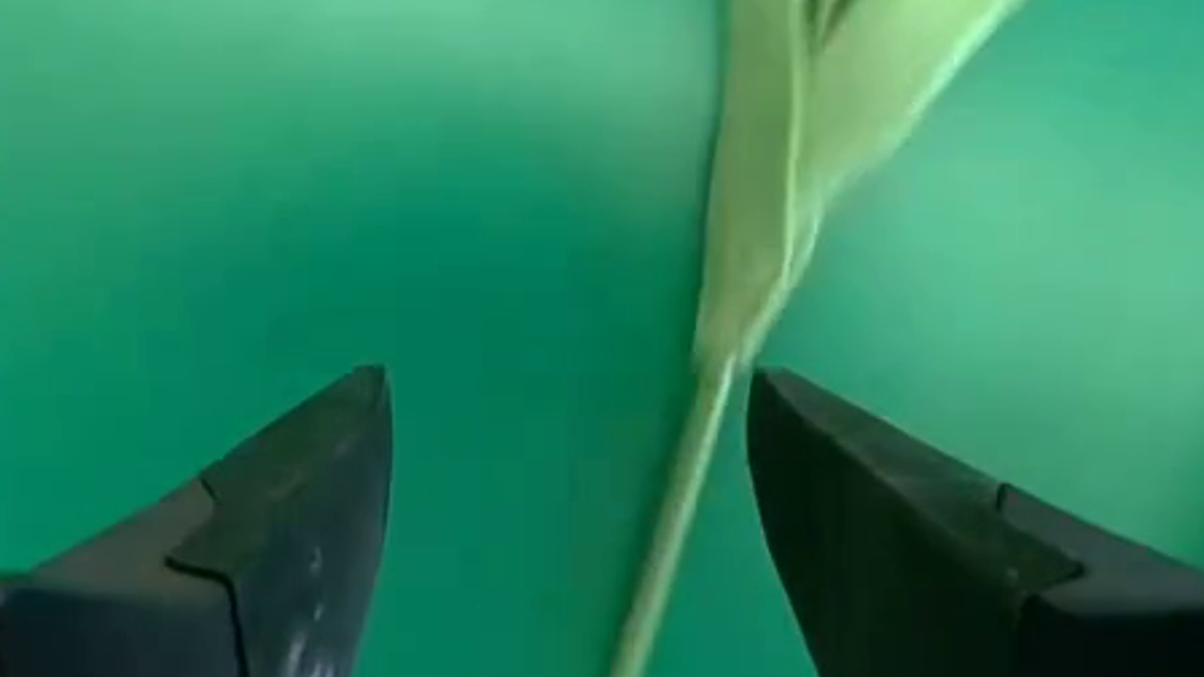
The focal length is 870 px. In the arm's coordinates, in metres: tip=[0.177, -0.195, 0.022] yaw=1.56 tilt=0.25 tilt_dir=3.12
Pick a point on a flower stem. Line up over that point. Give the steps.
Flower stem: at (683, 482)
Where the gripper would land: (562, 363)
Gap right in the image ≈ 0.019 m
Gap up in the image ≈ -0.020 m
Image right, in the arm's axes = (cos(yaw), sin(yaw)) = (cos(1.56), sin(1.56)) = (0.011, 1.000)
Image up, in the arm's axes = (-sin(yaw), cos(yaw)) = (-1.000, 0.011)
Move = gap right × image right + gap up × image up = 0.019 × (0.011, 1.000) + (-0.020) × (-1.000, 0.011) = (0.020, 0.019) m
Goal = tip + move = (0.177, -0.195) + (0.020, 0.019) = (0.197, -0.176) m
Distance to move = √(0.020² + 0.019²) = 0.028 m
Already lined up (within 0.02 m)? 0.028 ≥ 0.02, so no
